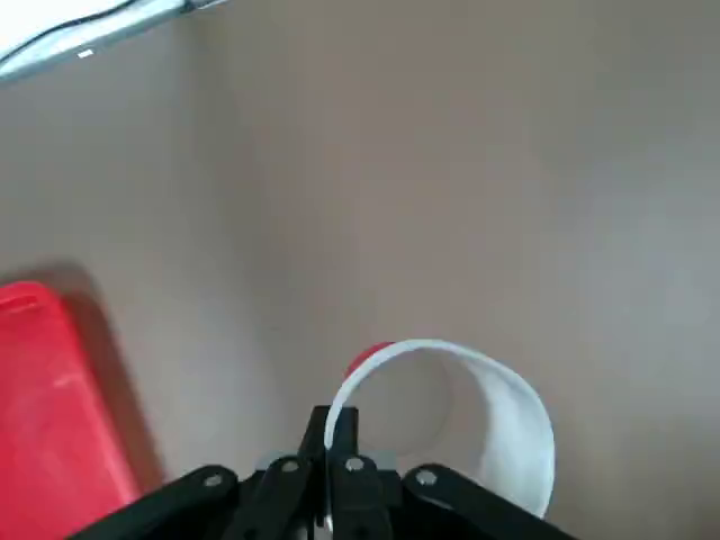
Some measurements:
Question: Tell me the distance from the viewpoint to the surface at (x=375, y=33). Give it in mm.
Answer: 372

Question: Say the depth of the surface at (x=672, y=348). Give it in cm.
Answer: 38

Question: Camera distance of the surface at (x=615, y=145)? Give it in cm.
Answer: 36

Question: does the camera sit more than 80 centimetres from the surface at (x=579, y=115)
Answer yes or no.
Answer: no

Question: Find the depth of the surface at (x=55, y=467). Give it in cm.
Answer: 48

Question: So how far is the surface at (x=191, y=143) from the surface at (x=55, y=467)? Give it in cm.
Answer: 39

